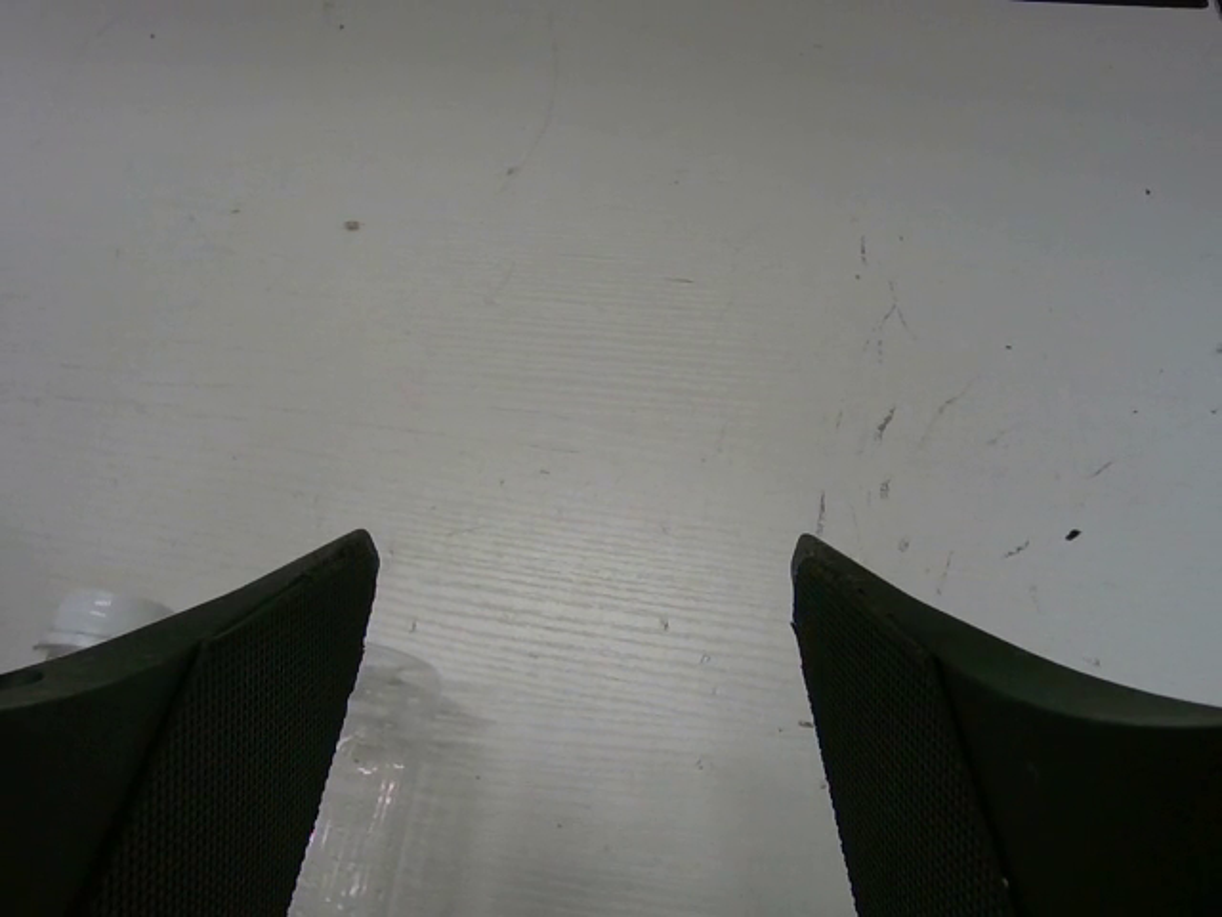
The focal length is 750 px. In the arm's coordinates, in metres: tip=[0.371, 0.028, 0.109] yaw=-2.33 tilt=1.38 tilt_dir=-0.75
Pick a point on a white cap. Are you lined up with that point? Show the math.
White cap: pixel (90, 616)
Going straight down, the gripper lands at: (605, 666)
Gap right in the image ≈ -0.141 m
Gap up in the image ≈ 0.003 m
Image right, in the arm's axes = (cos(yaw), sin(yaw)) = (cos(-2.33), sin(-2.33)) = (-0.688, -0.725)
Image up, in the arm's axes = (-sin(yaw), cos(yaw)) = (0.725, -0.688)
Move = gap right * image right + gap up * image up = -0.141 * (-0.688, -0.725) + 0.003 * (0.725, -0.688) = (0.099, 0.100) m
Goal = tip + move = (0.371, 0.028) + (0.099, 0.100) = (0.470, 0.128) m
Distance to move = sqrt(0.099^2 + 0.100^2) = 0.141 m
Lined up (within 0.02 m)? 0.141 >= 0.02, so no
